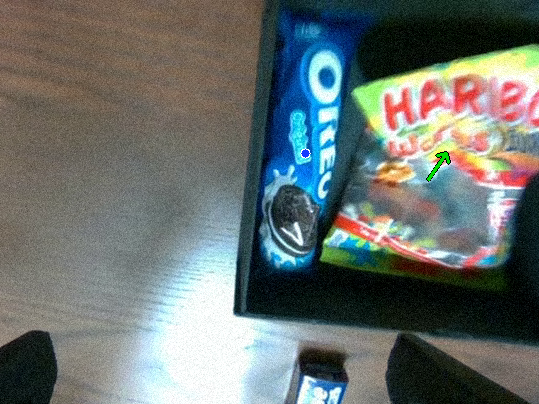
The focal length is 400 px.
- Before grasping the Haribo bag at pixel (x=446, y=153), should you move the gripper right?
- yes
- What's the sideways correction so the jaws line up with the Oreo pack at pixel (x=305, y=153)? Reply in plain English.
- It comes to 54 mm right.
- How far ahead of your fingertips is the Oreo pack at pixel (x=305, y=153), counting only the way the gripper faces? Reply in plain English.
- 161 mm or so.
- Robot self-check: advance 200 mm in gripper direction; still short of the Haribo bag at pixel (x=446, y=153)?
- no
